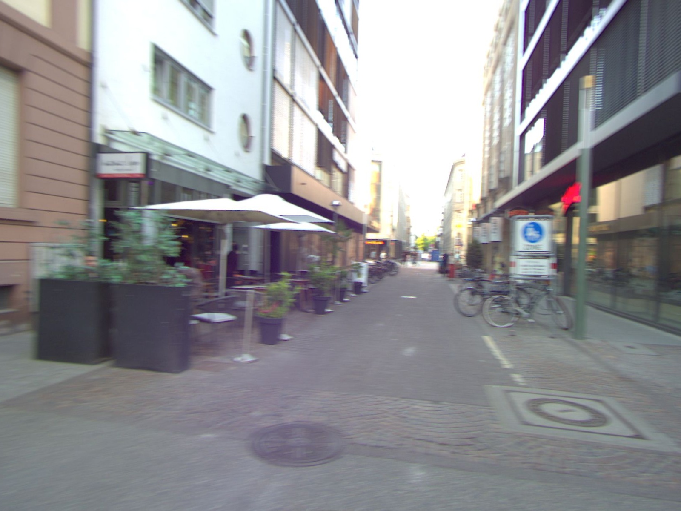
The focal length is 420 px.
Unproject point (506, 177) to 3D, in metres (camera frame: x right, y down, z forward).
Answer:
(9.98, -4.48, 25.49)

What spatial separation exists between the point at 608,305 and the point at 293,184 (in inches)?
439

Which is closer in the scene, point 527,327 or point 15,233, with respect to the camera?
point 15,233

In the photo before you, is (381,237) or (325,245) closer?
(325,245)

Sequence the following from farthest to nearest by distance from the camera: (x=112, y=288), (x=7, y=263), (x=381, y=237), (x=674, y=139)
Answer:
(x=381, y=237), (x=674, y=139), (x=7, y=263), (x=112, y=288)

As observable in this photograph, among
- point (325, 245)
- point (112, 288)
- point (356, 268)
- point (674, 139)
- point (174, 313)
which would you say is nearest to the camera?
point (174, 313)

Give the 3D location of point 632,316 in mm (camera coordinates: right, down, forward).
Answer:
(6681, 1336, 9736)

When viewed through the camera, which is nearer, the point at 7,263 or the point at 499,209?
the point at 7,263

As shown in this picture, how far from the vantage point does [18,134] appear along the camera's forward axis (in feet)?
21.8

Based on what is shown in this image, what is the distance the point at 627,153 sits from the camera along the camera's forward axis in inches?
423

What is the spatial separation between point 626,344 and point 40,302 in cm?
862

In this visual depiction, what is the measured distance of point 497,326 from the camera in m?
8.27

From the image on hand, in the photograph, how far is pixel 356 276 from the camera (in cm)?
1695

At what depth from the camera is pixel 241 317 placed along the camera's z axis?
8.78 meters

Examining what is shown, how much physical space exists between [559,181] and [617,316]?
22.1ft

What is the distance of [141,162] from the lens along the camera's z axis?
794 centimetres

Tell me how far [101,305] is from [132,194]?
5.27 meters

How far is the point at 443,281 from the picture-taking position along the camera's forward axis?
837 inches

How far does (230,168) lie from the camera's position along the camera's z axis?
13979mm

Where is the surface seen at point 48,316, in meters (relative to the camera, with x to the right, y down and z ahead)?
(-3.62, 0.73, 5.11)

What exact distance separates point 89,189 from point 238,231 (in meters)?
8.67

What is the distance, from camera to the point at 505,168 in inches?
1083

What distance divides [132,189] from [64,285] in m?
5.14
